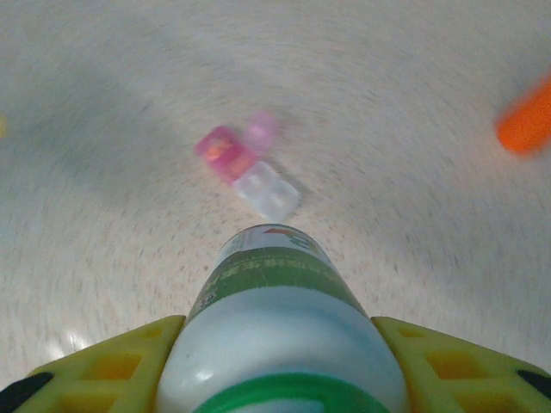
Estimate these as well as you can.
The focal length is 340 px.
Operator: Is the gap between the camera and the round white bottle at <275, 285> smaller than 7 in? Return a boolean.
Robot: true
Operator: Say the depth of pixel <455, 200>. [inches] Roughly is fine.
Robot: It's about 13 in away.
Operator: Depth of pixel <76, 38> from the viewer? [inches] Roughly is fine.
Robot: Its depth is about 16 in.
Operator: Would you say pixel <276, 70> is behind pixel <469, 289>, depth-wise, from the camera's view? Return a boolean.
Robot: true
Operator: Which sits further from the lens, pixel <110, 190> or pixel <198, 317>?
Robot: Pixel <110, 190>, it's more distant.
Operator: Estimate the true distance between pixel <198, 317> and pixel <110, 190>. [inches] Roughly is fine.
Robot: Close to 13 in.
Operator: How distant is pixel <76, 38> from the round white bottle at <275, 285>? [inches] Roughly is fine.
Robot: The distance is about 19 in.
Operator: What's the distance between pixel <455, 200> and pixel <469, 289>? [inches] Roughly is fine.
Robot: I'd say 3 in.
